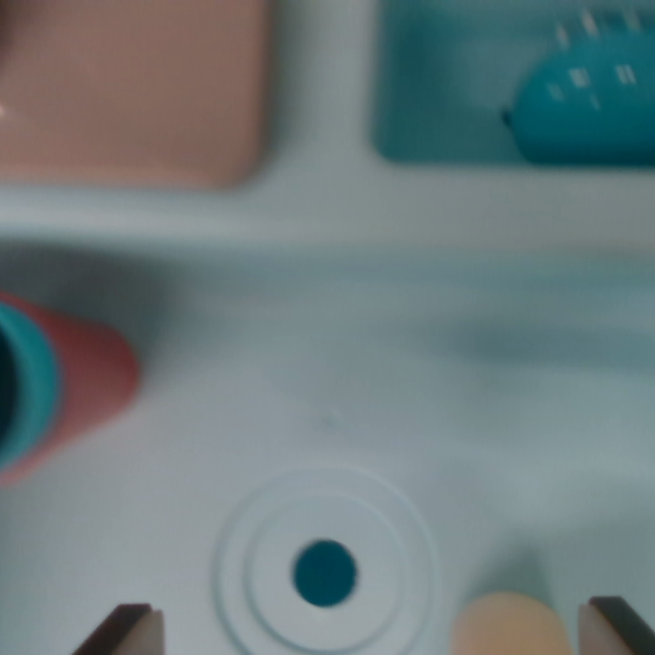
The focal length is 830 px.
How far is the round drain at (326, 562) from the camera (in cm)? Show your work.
Actual size: about 5.9 cm
Edge pixels: (217, 562), (434, 562)
Size in the image = 434 - 217 = 217 px
Depth = focal length * actual size / size in the image = 830 * 5.9 / 217 = 22.6 cm
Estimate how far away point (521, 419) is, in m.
0.22
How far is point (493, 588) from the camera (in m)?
0.23
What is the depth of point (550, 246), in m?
0.16
